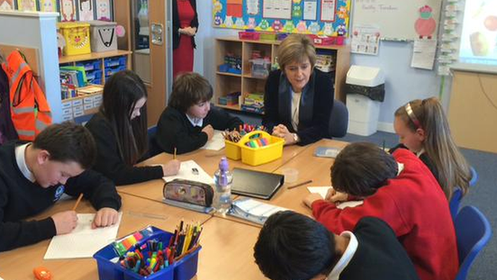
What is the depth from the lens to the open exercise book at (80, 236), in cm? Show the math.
Edge pixels: (43, 258), (121, 213)
Actual span across the view ≈ 28.5 cm
Span in pixels = √((121 - 43)² + (258 - 213)²) = 90 px
Focal length ≈ 470 px
Depth = focal length × actual span / span in pixels = 470 × 28.5 / 90 = 148.8 cm
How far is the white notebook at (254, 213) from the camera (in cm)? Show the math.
Edge pixels: (227, 214), (288, 209)
Actual span across the view ≈ 22.6 cm
Span in pixels = √((288 - 227)² + (214 - 209)²) = 61 px
Depth = focal length × actual span / span in pixels = 470 × 22.6 / 61 = 174.1 cm
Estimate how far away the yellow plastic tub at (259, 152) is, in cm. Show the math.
Edge pixels: (238, 143), (284, 143)
Actual span across the view ≈ 22.3 cm
Span in pixels = 284 - 238 = 46 px
Depth = focal length × actual span / span in pixels = 470 × 22.3 / 46 = 227.8 cm
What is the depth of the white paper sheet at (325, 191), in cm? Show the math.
Edge pixels: (310, 186), (355, 206)
Actual span across the view ≈ 20.2 cm
Span in pixels = √((355 - 310)² + (206 - 186)²) = 49 px
Depth = focal length × actual span / span in pixels = 470 × 20.2 / 49 = 193.8 cm
